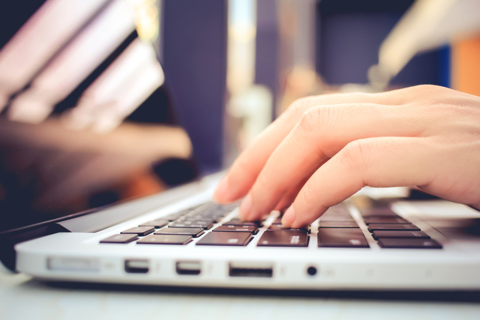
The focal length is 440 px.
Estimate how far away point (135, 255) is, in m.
0.11
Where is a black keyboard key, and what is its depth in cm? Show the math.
Location: (409, 243)
Edge pixels: (378, 242), (441, 244)
Size in pixels = √((441 - 378)² + (244 - 242)²) = 63 px
Actual size ≈ 1.6 cm
Distance = focal length × actual size / size in pixels = 440 × 1.6 / 63 = 11.2 cm
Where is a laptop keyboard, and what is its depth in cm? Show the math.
Location: (275, 234)
Edge pixels: (100, 241), (440, 246)
Size in pixels = √((440 - 100)² + (246 - 241)²) = 340 px
Actual size ≈ 10.3 cm
Distance = focal length × actual size / size in pixels = 440 × 10.3 / 340 = 13.3 cm
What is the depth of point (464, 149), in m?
0.13
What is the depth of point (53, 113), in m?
0.16
